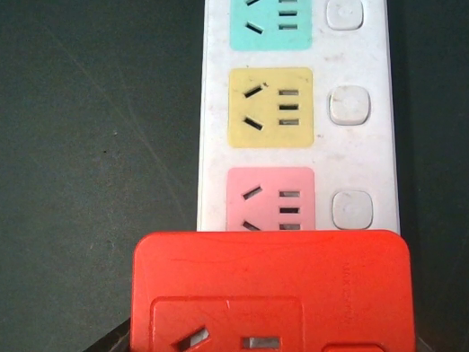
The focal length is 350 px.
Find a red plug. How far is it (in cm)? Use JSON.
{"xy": [260, 327], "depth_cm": 7.1}
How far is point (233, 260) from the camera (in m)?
0.074
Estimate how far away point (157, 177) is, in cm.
16.8
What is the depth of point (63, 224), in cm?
16.7
